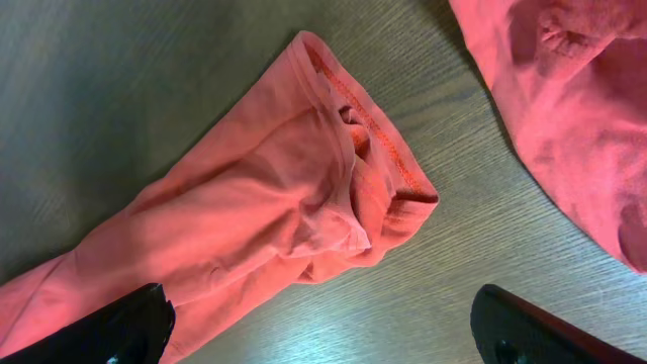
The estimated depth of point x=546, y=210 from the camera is 20 cm.
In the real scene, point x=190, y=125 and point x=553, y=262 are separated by 29 cm, point to point.
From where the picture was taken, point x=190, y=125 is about 29 cm away.
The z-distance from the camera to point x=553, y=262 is 21 cm.
